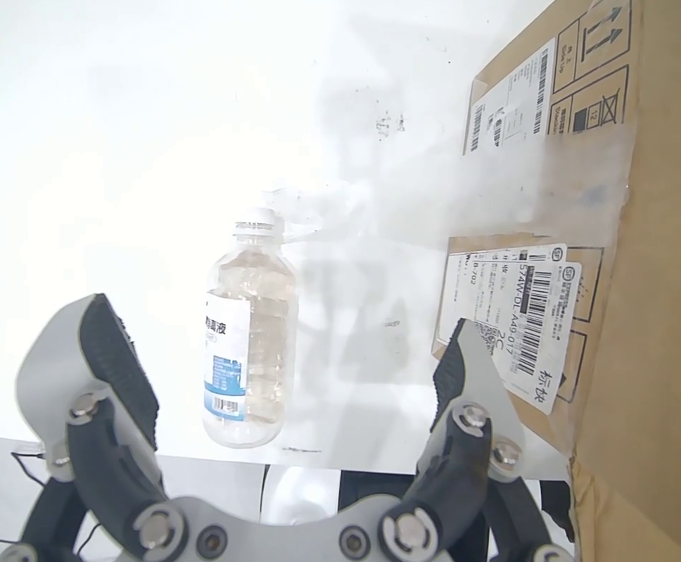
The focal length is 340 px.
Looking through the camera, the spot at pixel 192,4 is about 0.26 meters away.
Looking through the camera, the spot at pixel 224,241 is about 0.28 meters away.
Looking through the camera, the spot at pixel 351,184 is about 0.29 meters away.
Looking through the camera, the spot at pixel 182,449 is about 0.29 meters away.
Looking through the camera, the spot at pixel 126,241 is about 0.27 meters away.
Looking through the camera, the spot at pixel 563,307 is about 0.18 meters away.
